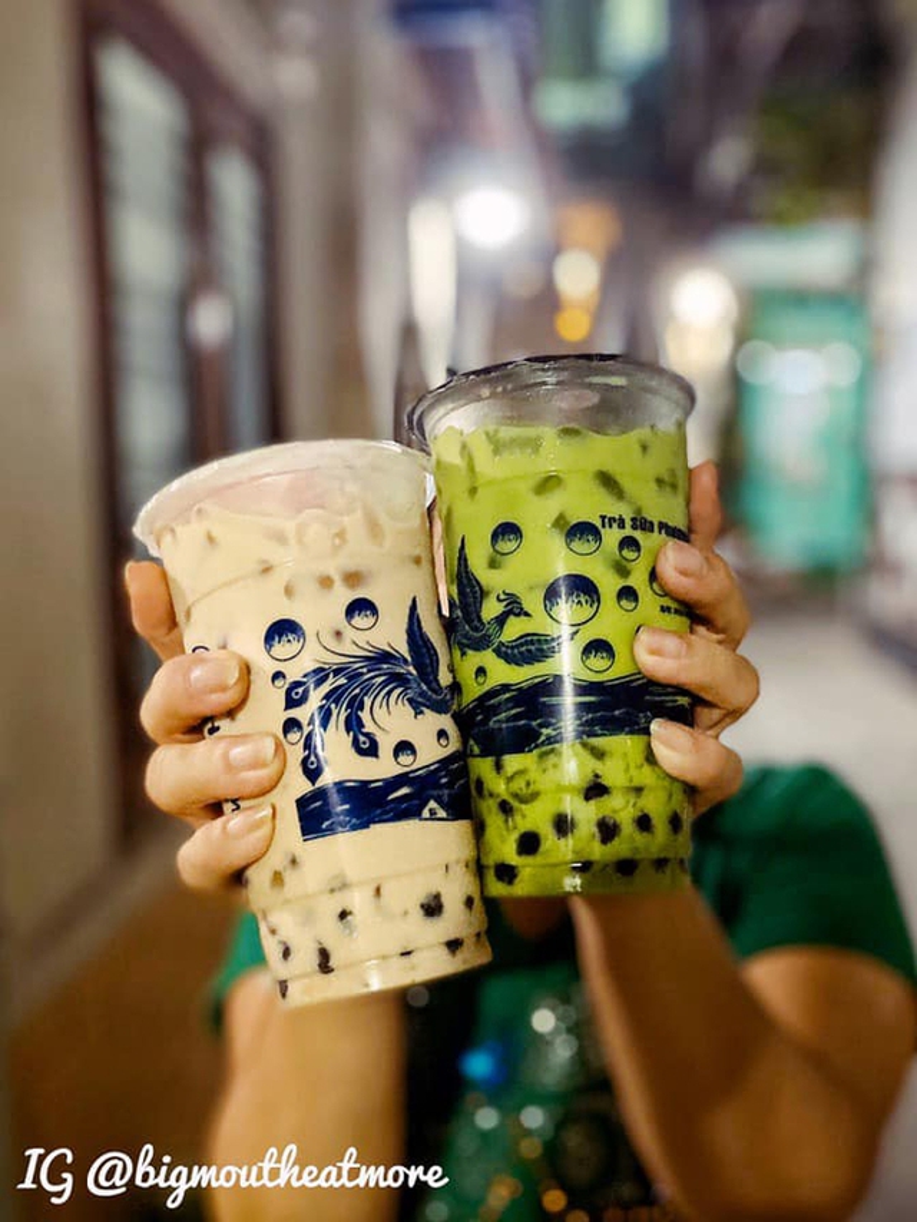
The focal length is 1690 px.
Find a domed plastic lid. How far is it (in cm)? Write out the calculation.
Pixel: (288, 483)
Edges: (142, 509), (426, 460)
Size in the image = sqrt((426 - 142)^2 + (509 - 460)^2) = 288 px
True size: about 9.7 cm
Distance from the camera = focal length * true size / size in the image = 1690 * 9.7 / 288 = 56.9 cm
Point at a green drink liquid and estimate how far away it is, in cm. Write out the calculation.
Pixel: (566, 652)
Edges: (549, 429), (579, 888)
Size in the image = sqrt((579 - 549)^2 + (888 - 429)^2) = 460 px
True size: about 15.3 cm
Distance from the camera = focal length * true size / size in the image = 1690 * 15.3 / 460 = 56.2 cm
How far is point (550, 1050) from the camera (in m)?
0.818
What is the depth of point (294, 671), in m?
0.551
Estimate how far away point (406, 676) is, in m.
0.557
